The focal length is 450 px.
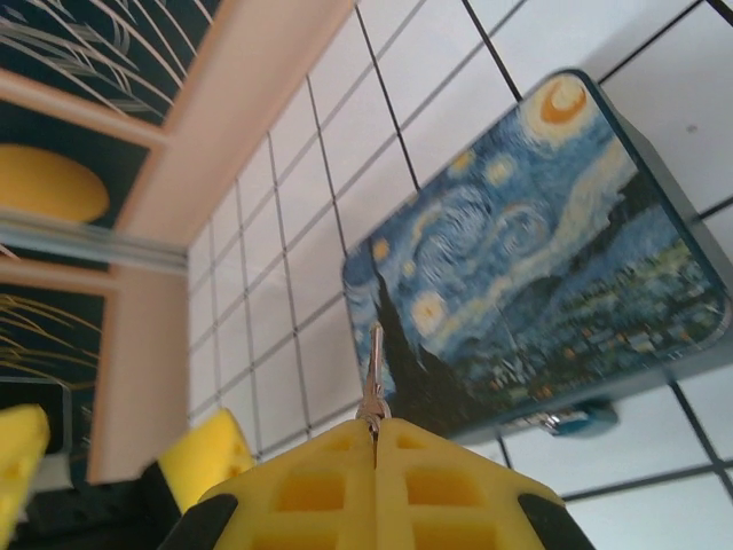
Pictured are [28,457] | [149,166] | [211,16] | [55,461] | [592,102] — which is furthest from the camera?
[149,166]

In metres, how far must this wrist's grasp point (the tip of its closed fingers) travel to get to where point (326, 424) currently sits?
0.32

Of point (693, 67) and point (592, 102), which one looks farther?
point (693, 67)

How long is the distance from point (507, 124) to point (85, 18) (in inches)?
20.02

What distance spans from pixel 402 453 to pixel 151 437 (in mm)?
714

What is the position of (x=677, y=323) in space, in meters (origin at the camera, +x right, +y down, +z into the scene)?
(0.100, 0.014, 0.144)

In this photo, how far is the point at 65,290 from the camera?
0.72m

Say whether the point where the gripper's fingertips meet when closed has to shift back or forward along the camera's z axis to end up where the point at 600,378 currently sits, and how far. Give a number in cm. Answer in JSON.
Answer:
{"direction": "forward", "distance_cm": 6.6}

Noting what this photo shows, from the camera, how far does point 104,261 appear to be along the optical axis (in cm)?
77.9

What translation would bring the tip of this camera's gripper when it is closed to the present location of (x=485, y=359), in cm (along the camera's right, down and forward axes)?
(5.0, 0.0, 10.5)

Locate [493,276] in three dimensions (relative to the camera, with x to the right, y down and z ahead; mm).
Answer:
(57, -1, 202)

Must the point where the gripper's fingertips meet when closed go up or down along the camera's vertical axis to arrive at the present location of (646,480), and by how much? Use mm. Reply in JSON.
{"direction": "down", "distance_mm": 58}

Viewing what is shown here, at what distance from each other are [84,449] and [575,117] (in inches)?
28.40

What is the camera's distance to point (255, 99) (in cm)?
60.6

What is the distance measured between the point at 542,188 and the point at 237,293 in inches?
19.02

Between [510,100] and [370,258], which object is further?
[510,100]

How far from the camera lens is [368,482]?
66 mm

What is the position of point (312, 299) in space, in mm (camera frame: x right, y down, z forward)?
(-54, 20, 455)

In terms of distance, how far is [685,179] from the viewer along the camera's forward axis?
0.706ft

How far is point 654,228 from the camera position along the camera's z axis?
154 mm

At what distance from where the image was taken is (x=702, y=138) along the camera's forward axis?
213 millimetres

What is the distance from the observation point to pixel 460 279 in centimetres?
21.6

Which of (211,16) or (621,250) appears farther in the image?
(211,16)

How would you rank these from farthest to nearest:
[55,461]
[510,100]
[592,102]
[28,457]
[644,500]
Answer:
[510,100] > [55,461] > [644,500] > [592,102] > [28,457]

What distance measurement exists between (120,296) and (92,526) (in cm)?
63.3

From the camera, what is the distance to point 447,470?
0.07 m

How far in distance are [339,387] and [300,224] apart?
194 mm
